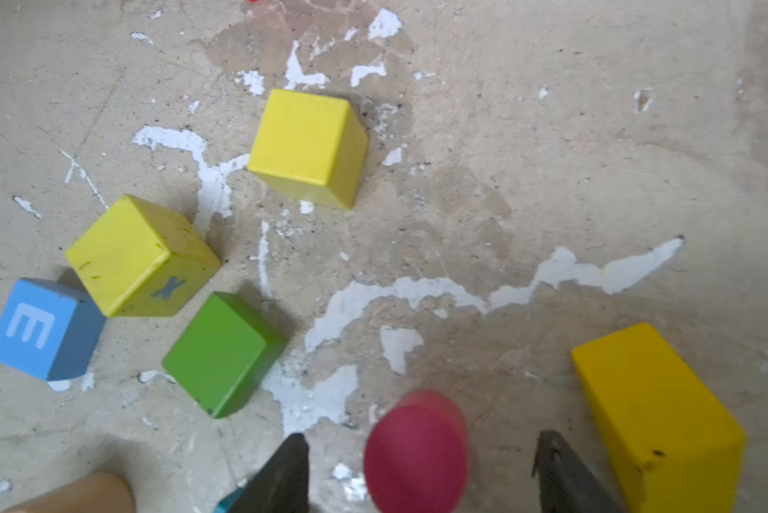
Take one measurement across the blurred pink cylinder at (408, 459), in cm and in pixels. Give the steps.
True size ~ 2.9 cm
Edges: (363, 459), (468, 459)
Size in the image = 468 - 363 = 105 px
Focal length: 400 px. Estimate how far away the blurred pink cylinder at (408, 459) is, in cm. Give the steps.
Distance = focal length * true size / size in the image = 400 * 2.9 / 105 = 11.0 cm
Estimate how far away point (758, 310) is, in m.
0.135
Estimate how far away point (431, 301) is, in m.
0.149
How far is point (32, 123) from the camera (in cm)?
18.8
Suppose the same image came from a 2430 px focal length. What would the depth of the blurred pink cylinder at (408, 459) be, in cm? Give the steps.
Distance = focal length * true size / size in the image = 2430 * 2.9 / 105 = 67.1 cm
